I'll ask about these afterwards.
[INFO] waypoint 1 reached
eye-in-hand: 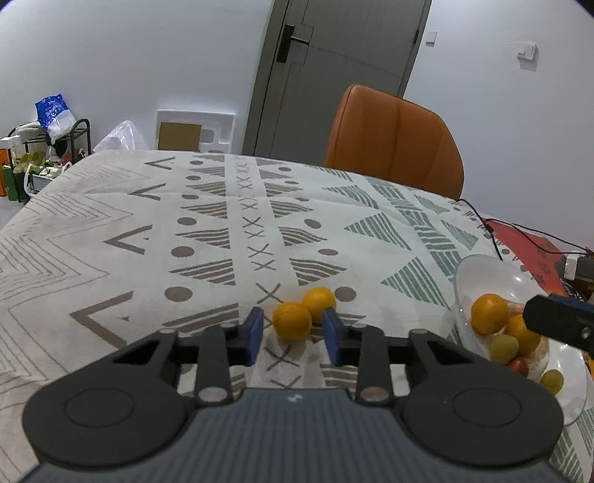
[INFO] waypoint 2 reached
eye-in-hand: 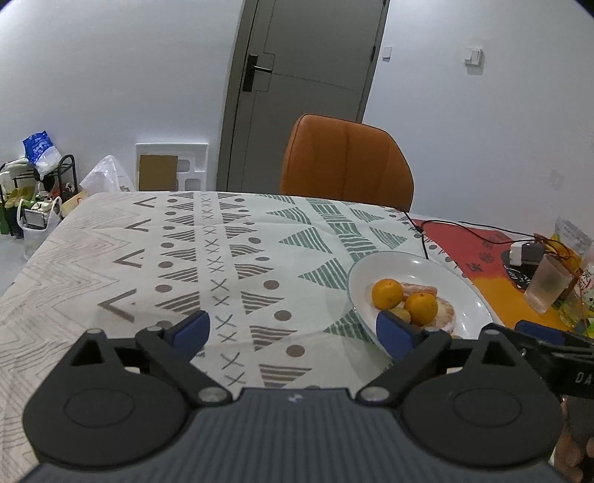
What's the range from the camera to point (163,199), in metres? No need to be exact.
0.46
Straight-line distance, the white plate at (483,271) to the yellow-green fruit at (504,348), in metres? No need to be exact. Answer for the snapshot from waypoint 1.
0.10
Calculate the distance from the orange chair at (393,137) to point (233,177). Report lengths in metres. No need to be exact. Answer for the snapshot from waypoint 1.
0.54
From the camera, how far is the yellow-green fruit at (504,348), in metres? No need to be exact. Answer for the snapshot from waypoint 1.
0.17
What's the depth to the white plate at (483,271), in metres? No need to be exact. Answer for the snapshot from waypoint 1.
0.24
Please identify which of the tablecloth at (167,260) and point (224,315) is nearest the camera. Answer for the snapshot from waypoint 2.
point (224,315)
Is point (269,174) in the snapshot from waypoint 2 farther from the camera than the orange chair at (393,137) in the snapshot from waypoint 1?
Yes.
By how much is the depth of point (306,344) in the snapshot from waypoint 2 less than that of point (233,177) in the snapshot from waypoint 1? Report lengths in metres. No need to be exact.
0.07
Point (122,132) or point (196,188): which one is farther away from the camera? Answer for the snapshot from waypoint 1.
point (122,132)
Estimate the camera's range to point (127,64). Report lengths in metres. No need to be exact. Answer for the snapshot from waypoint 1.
1.08
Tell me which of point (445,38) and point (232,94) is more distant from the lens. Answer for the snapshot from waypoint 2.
point (232,94)
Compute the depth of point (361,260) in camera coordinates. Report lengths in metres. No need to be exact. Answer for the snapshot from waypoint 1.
0.25
